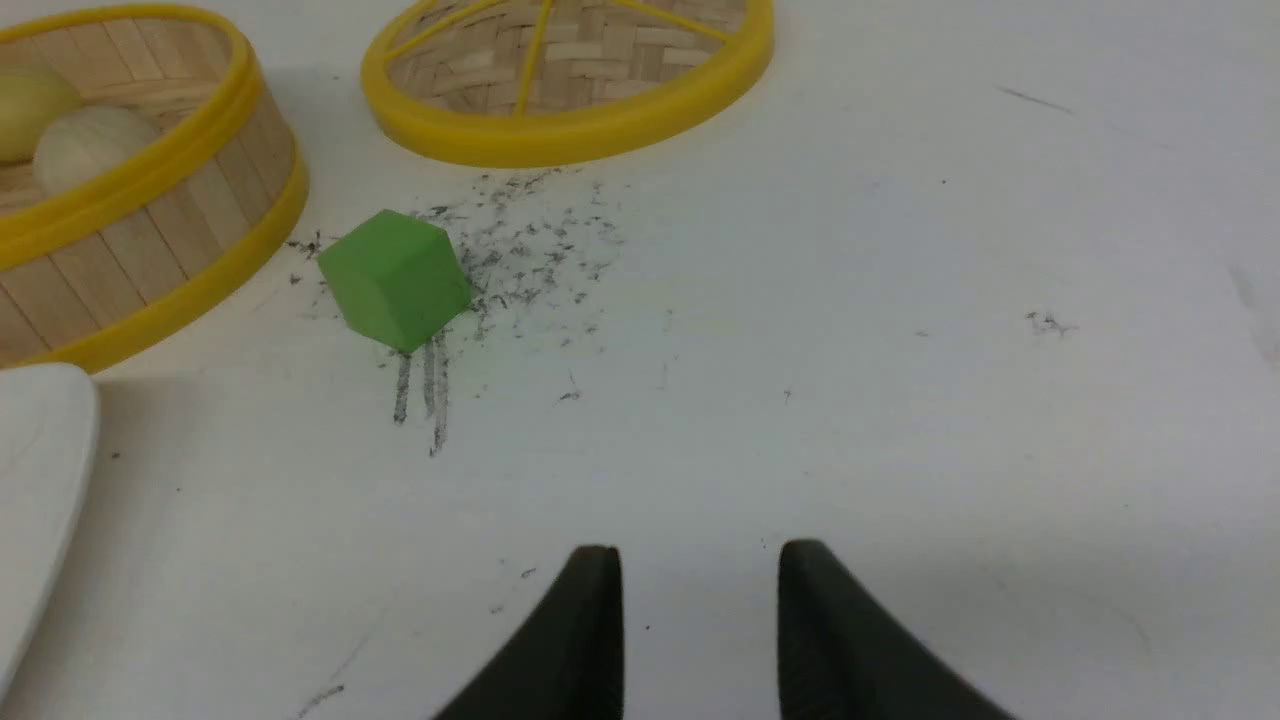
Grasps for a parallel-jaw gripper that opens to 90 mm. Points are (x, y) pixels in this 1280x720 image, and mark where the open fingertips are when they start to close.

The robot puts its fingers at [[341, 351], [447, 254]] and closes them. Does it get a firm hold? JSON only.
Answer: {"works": true}

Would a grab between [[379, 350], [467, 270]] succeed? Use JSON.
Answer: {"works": true}

